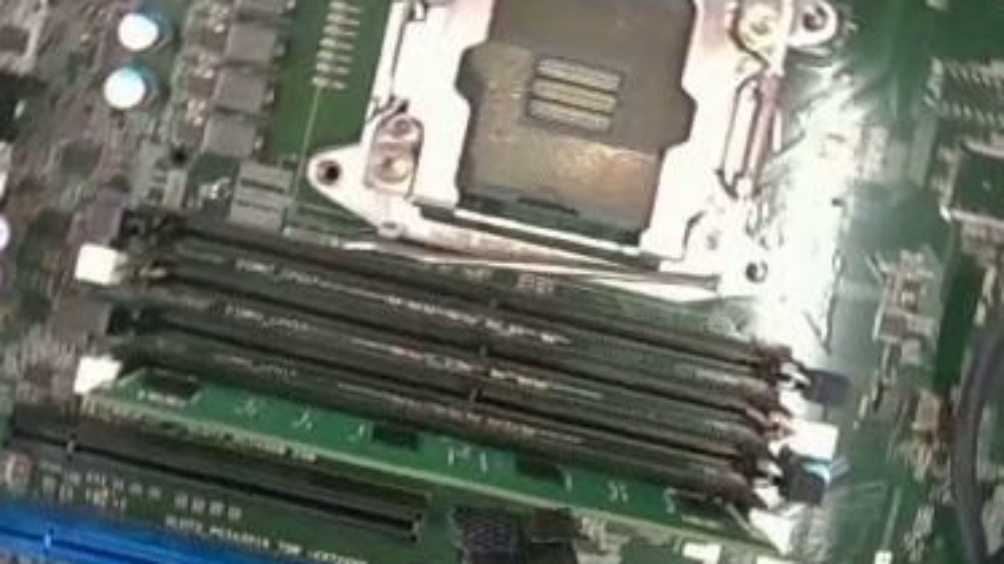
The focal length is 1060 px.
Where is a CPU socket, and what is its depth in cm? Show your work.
Location: (570, 108)
Opposite edges: (383, 51), (770, 128)
Size in pixels = sqrt((770 - 383)^2 + (128 - 51)^2) = 395 px
Real size: about 8.5 cm
Distance = focal length * real size / size in pixels = 1060 * 8.5 / 395 = 22.8 cm
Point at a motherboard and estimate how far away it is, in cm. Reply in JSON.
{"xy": [463, 73], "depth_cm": 22.8}
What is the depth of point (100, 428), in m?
0.226
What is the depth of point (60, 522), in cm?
22.2
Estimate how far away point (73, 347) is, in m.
0.230
